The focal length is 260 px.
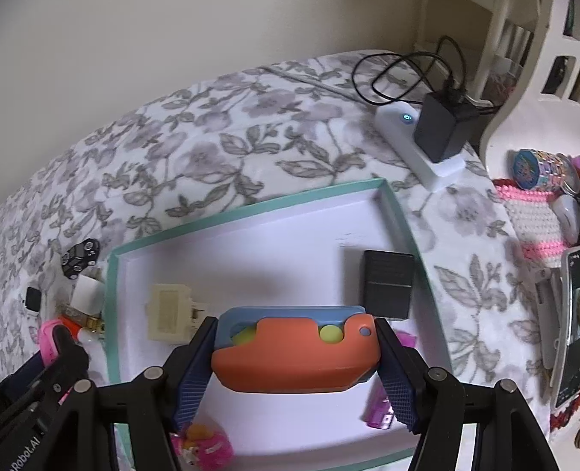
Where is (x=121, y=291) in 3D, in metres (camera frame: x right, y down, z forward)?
(-0.182, 0.058, 0.237)

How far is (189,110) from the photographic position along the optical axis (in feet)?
1.190

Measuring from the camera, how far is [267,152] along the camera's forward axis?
0.294 metres

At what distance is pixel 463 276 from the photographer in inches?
8.04

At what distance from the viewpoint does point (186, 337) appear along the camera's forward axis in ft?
0.646

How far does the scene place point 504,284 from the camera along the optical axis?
0.631 feet

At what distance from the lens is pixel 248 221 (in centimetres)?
24.5

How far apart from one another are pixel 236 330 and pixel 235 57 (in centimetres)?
47.2

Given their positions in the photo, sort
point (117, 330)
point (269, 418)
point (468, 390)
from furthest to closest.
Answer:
point (117, 330), point (269, 418), point (468, 390)

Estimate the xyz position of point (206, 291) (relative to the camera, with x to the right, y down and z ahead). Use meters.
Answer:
(-0.078, 0.051, 0.232)

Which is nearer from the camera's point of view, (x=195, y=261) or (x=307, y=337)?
(x=307, y=337)

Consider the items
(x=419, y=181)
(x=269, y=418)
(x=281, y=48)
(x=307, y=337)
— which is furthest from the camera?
(x=281, y=48)

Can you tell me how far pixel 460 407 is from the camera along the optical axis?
0.050 meters

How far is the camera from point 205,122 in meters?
0.341

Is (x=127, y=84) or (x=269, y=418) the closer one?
(x=269, y=418)

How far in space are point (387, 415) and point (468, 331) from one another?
0.336ft

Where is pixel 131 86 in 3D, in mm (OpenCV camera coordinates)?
(-301, -291, 377)

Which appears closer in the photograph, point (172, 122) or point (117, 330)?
point (117, 330)

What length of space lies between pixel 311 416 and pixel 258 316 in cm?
13.5

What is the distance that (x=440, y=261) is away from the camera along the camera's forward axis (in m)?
0.214

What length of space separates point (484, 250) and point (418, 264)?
0.305 ft

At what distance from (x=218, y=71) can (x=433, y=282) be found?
1.559 feet

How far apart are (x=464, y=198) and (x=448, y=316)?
12.9cm
